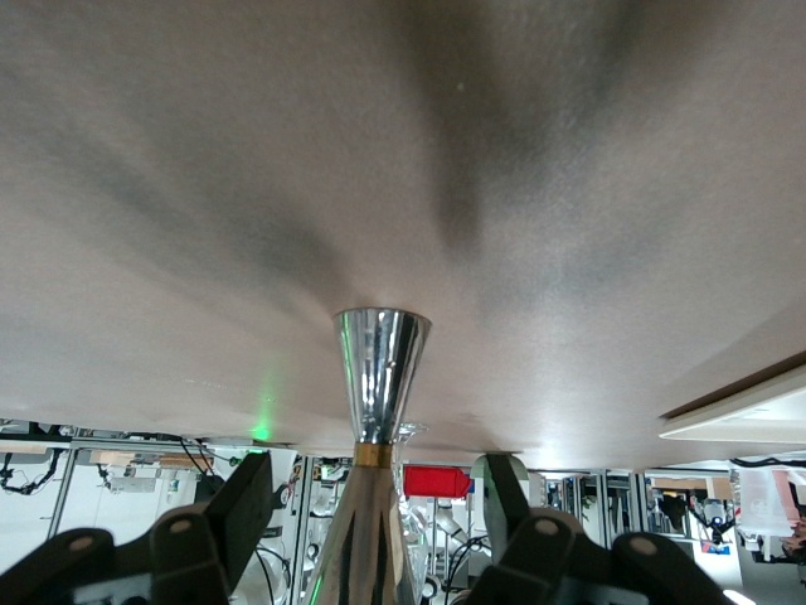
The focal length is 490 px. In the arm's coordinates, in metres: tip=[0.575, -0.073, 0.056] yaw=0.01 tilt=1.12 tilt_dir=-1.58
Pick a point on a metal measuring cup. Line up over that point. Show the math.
Metal measuring cup: pixel (379, 380)
Going straight down, the gripper lands at: (376, 492)
Error right in the image ≈ -0.001 m
Error up in the image ≈ -0.005 m, after correcting for the viewing angle (in raw pixels, the point is above the landing spot)
Image right, in the arm's axes = (cos(yaw), sin(yaw)) = (cos(0.01), sin(0.01)) = (1.000, 0.010)
Image up, in the arm's axes = (-sin(yaw), cos(yaw)) = (-0.010, 1.000)
Move = error right × image right + error up × image up = -0.001 × (1.000, 0.010) + (-0.005) × (-0.010, 1.000) = (-0.001, -0.005) m
New position = tip + move = (0.575, -0.073) + (-0.001, -0.005) = (0.574, -0.078) m
Length of the move = √((-0.001)² + (-0.005)²) = 0.005 m
Lined up to begin with (within 0.02 m)? 0.005 < 0.02, so yes
